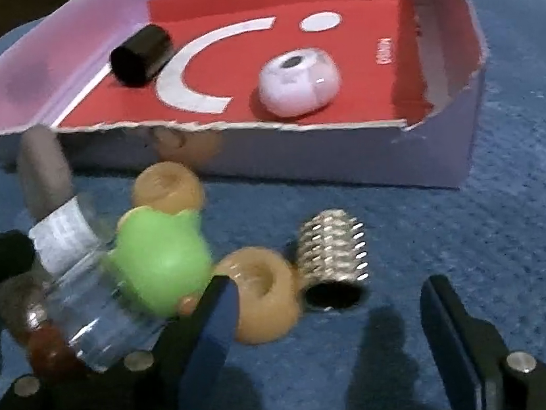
Q1. In this image, is the pale round gadget narrower than 2 centimetres? Write 1 for yes and 0 for no.
A1. 0

Q2. Which object, the pale round gadget or the green toy located at 160,260, has more distance to the camera?
A2. the pale round gadget

